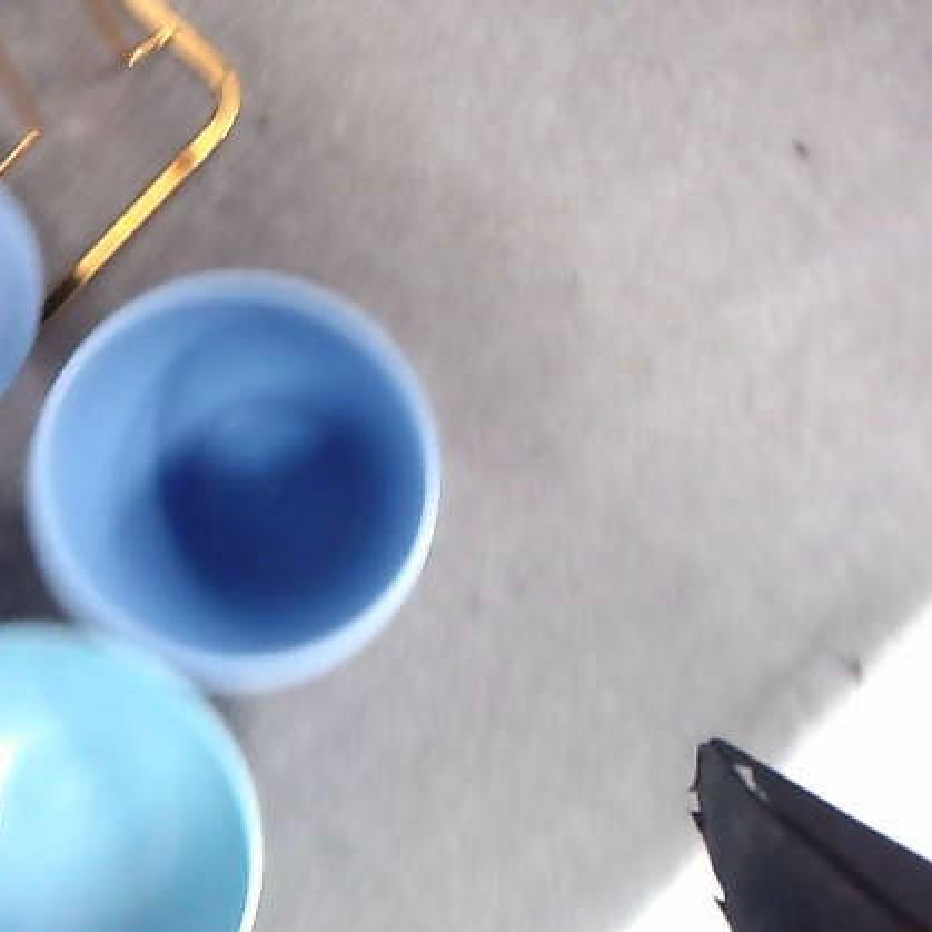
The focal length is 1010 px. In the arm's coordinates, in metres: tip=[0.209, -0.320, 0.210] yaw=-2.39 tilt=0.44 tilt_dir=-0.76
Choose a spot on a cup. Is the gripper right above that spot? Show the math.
Cup: at (232, 468)
Going straight down, the gripper lands at: (370, 680)
Error right in the picture ≈ -0.041 m
Error up in the picture ≈ 0.066 m
Picture right, in the arm's axes = (cos(yaw), sin(yaw)) = (cos(-2.39), sin(-2.39)) = (-0.731, -0.683)
Picture up, in the arm's axes = (-sin(yaw), cos(yaw)) = (0.683, -0.731)
Move = error right × picture right + error up × picture up = -0.041 × (-0.731, -0.683) + 0.066 × (0.683, -0.731) = (0.075, -0.020) m
Target = tip + move = (0.209, -0.320) + (0.075, -0.020) = (0.284, -0.340) m
Length of the move = √(0.075² + (-0.020)²) = 0.078 m
Lined up (within 0.02 m)? 0.078 ≥ 0.02, so no
